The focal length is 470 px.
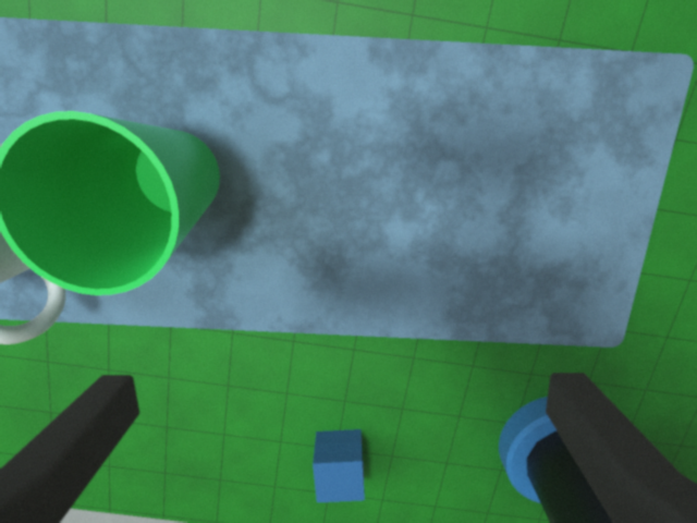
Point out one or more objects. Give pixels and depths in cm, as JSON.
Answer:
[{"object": "block", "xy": [339, 465], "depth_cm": 34.6}, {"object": "cup", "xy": [100, 197], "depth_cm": 27.2}]

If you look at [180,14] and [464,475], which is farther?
[464,475]

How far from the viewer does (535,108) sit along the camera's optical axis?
0.30 metres

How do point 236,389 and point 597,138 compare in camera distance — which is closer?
point 597,138

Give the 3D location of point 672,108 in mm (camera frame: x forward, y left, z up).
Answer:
(300, -208, 98)

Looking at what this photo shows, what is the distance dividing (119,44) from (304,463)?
0.34 meters

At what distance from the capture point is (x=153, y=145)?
20.5 cm

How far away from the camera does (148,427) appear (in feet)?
1.25

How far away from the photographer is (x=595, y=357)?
1.176 feet

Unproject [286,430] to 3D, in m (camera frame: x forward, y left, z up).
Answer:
(0.380, 0.050, -0.138)

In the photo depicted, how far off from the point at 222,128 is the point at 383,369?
8.30 inches

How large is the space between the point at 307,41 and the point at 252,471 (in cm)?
33.3

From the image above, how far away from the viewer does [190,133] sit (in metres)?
0.30

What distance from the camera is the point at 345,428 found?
14.93 inches

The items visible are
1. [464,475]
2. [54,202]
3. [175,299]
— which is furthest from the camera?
[464,475]

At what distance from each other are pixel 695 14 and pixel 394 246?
0.23 m

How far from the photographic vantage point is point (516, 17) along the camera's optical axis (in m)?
0.29

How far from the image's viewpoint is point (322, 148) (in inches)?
12.13
